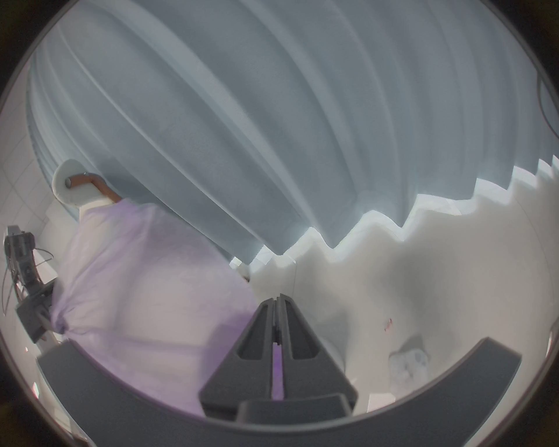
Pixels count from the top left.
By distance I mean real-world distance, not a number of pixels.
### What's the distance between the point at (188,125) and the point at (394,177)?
472 millimeters

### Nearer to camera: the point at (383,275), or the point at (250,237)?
the point at (383,275)

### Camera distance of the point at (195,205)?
443 millimeters

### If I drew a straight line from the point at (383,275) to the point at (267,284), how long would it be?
391 millimeters

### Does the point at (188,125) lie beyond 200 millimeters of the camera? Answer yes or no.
yes

